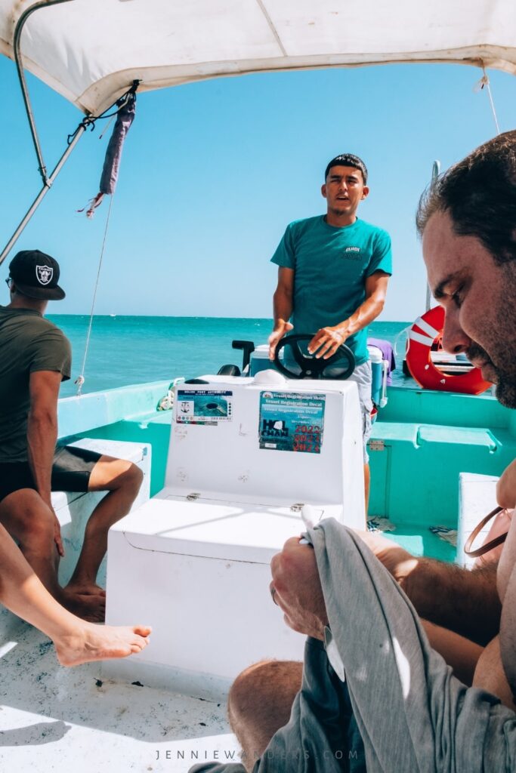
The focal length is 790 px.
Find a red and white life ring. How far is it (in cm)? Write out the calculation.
Pixel: (425, 364)
Edges: (412, 324), (462, 393)
Size in pixels = sqrt((462 - 412)^2 + (393 - 324)^2) = 85 px
True size: about 49.3 cm
Depth = focal length * true size / size in pixels = 790 * 49.3 / 85 = 458.2 cm
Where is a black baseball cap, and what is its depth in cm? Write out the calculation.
Pixel: (36, 275)
Edges: (15, 254), (60, 299)
Size in pixels = sqrt((60 - 15)^2 + (299 - 254)^2) = 64 px
True size: about 20.4 cm
Depth = focal length * true size / size in pixels = 790 * 20.4 / 64 = 251.8 cm
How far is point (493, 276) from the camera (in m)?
1.48
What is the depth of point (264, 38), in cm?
269.9
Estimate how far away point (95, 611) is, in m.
2.35
